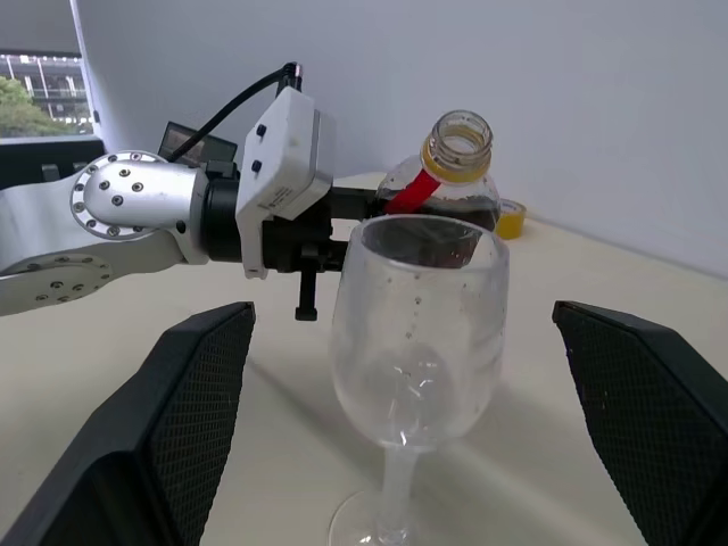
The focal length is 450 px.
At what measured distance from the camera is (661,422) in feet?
0.223

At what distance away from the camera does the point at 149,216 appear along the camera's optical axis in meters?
0.240

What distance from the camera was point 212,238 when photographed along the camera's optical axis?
0.255 meters

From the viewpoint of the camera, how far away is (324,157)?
0.670ft

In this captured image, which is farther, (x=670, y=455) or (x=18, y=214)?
(x=18, y=214)

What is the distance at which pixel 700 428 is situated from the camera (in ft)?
0.199

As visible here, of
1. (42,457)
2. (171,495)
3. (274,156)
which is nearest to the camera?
(171,495)

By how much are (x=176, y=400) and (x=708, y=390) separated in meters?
0.075

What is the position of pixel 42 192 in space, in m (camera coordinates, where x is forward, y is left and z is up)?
(0.235, 0.166, 0.042)

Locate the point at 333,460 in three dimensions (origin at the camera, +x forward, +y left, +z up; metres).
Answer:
(0.300, 0.016, -0.125)

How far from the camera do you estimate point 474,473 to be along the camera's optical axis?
296 millimetres

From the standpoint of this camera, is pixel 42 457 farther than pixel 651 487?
Yes

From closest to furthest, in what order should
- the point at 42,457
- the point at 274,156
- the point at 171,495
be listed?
the point at 171,495, the point at 274,156, the point at 42,457

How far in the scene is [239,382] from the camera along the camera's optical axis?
0.094 m

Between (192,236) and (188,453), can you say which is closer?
(188,453)

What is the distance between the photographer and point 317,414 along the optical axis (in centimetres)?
33.5

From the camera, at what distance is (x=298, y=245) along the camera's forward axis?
249 millimetres

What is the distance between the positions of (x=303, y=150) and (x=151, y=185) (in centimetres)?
9.8

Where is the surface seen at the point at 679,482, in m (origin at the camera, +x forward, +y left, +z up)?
(0.064, -0.046, -0.030)

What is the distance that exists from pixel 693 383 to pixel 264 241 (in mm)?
211

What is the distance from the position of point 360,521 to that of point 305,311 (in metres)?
0.127

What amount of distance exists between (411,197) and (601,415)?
0.510ft

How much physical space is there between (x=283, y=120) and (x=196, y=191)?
76 mm
